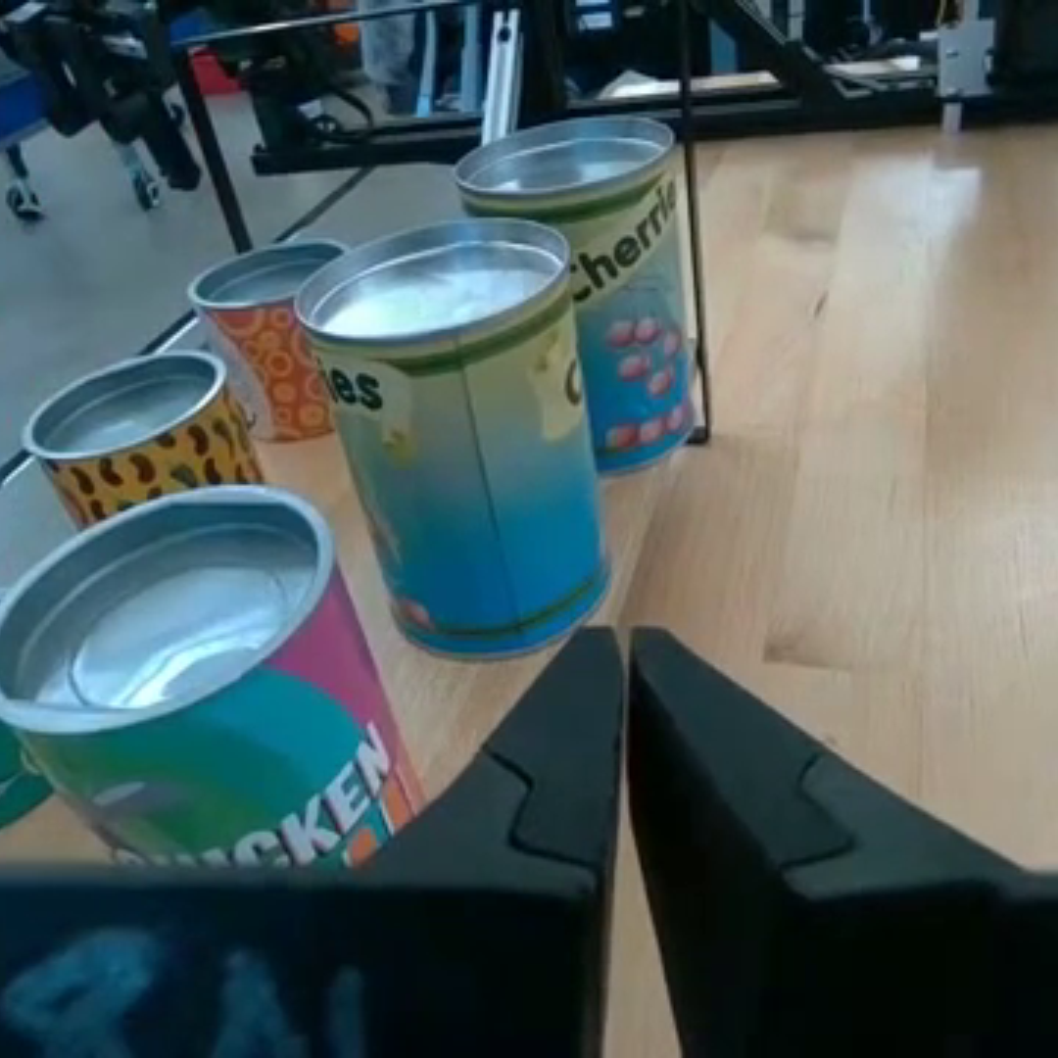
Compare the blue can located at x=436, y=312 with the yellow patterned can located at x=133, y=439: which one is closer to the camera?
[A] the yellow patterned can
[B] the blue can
B
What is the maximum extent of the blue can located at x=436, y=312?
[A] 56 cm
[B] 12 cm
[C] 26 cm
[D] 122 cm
B
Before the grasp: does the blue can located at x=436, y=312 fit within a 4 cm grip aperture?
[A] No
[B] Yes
A
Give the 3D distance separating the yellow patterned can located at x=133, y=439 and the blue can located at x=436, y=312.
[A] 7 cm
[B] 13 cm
B
